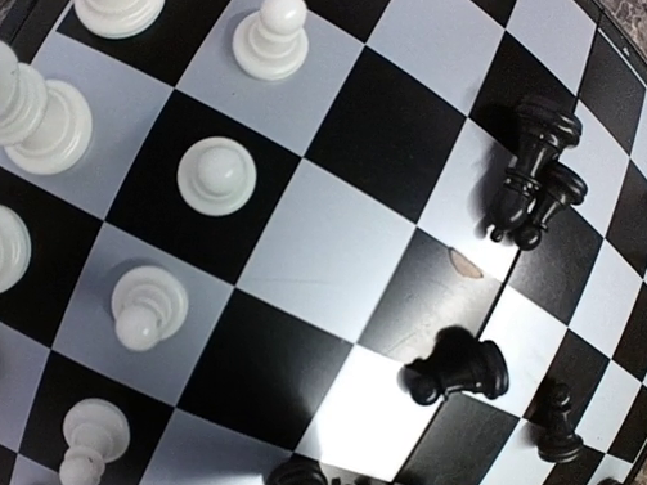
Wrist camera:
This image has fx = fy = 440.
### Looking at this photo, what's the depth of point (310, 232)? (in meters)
Roughly 0.097 metres.

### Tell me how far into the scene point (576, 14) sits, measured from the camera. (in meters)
About 0.116 metres from the camera.

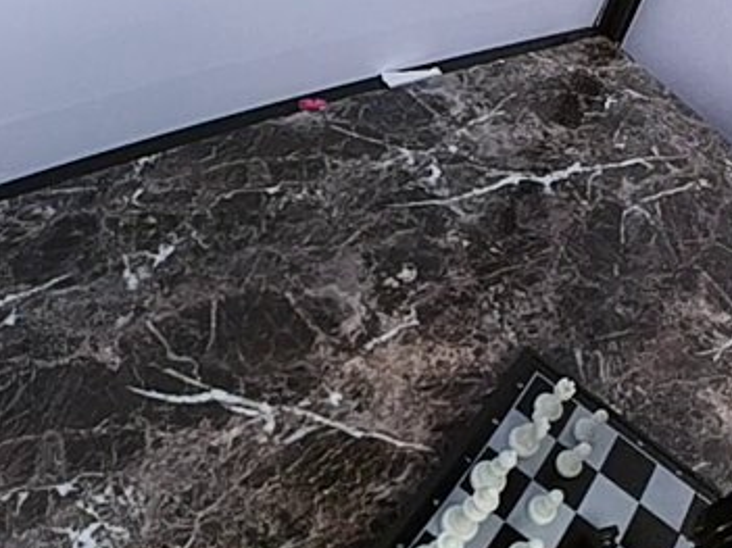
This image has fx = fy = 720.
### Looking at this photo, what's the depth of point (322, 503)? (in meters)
Roughly 0.360 metres.

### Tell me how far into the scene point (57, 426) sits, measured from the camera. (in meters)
About 0.348 metres from the camera.

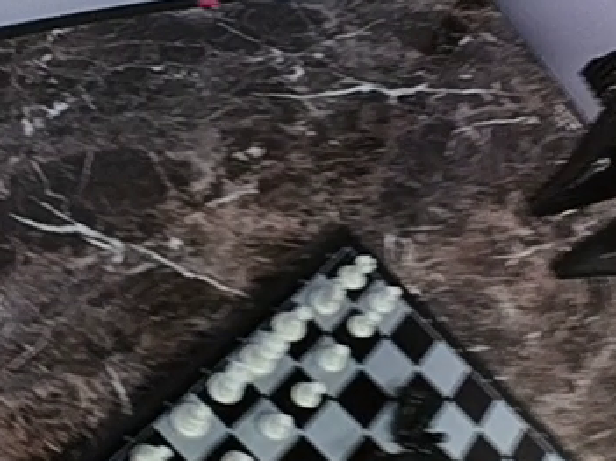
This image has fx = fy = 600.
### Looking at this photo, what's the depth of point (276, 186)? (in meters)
Roughly 0.463 metres.

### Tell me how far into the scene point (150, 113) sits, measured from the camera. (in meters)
About 0.455 metres from the camera.

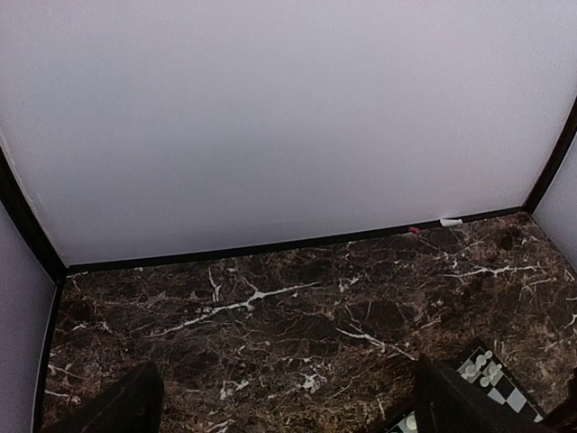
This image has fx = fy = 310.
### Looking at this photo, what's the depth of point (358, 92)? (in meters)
Roughly 0.417 metres.

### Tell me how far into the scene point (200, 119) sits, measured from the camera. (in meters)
About 0.399 metres from the camera.

